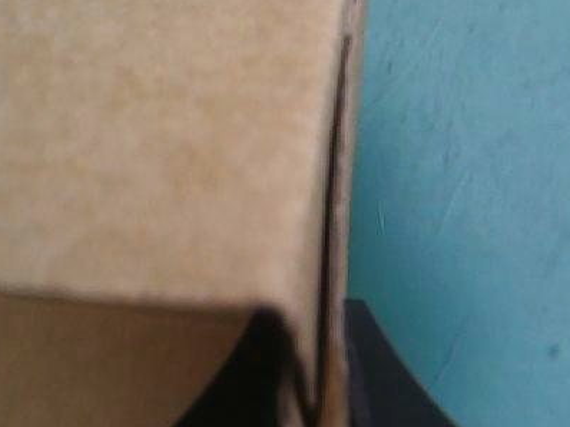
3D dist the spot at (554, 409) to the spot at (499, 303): 39 millimetres
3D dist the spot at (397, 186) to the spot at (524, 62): 60 millimetres
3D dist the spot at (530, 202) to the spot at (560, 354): 51 millimetres
